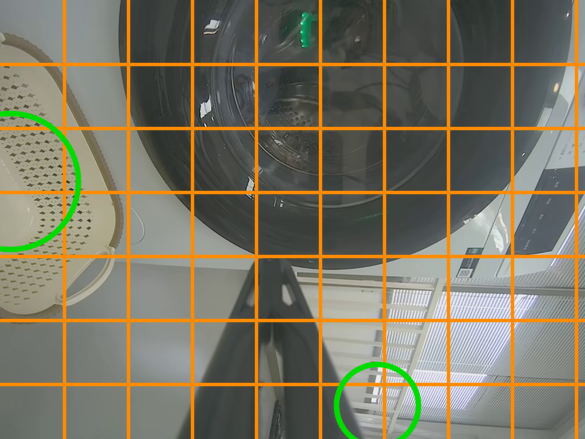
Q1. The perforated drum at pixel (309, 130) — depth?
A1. The camera sees the perforated drum at pixel (309, 130) at a depth of 39.1 cm.

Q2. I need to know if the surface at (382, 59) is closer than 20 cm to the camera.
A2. no

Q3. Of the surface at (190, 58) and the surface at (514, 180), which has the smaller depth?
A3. Looking at the surface at (190, 58) and the surface at (514, 180), the camera sits closer to the surface at (190, 58).

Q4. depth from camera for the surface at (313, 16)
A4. The surface at (313, 16) is at a depth of 31.6 cm.

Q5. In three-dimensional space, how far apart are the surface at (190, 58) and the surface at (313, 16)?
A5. A straight line from the surface at (190, 58) to the surface at (313, 16) would be 14.3 cm long.

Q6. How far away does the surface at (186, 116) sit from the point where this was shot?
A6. In this image, the depth of the surface at (186, 116) is roughly 34.4 cm.

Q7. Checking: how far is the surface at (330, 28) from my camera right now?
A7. Measured from the camera, the surface at (330, 28) is 32.1 cm away.

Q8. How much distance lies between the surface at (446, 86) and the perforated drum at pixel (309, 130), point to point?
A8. Measured in 3D, the distance from the surface at (446, 86) to the perforated drum at pixel (309, 130) is 16.3 cm.

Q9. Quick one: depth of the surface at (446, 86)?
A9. From the lens, the surface at (446, 86) is about 31.5 cm away.

